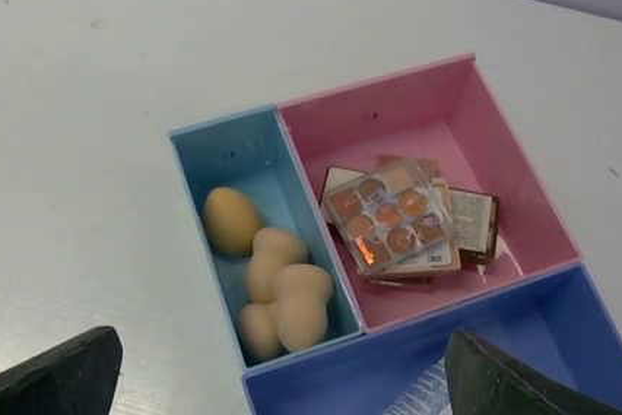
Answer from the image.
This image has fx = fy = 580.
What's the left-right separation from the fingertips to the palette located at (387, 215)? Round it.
6 centimeters to the right.
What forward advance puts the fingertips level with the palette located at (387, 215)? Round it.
20 centimeters.
